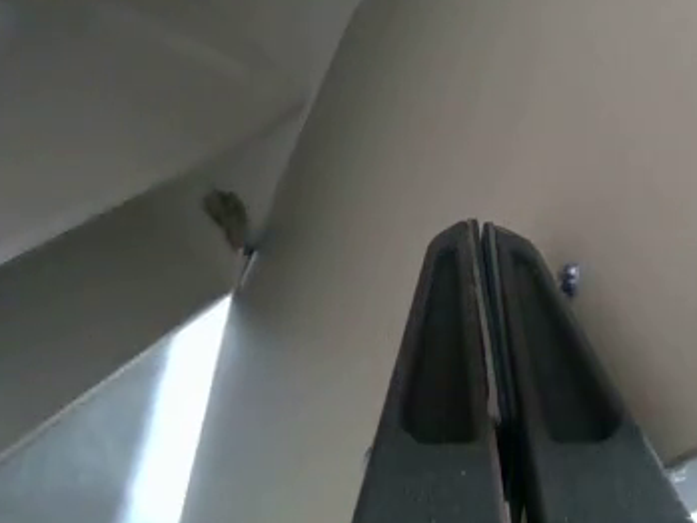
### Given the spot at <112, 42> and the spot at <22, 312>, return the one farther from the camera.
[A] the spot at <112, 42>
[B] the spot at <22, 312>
B

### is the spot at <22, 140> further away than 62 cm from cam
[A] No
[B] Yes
A

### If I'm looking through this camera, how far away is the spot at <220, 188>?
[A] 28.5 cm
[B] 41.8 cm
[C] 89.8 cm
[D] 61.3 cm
D

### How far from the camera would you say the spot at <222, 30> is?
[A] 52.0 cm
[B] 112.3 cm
A

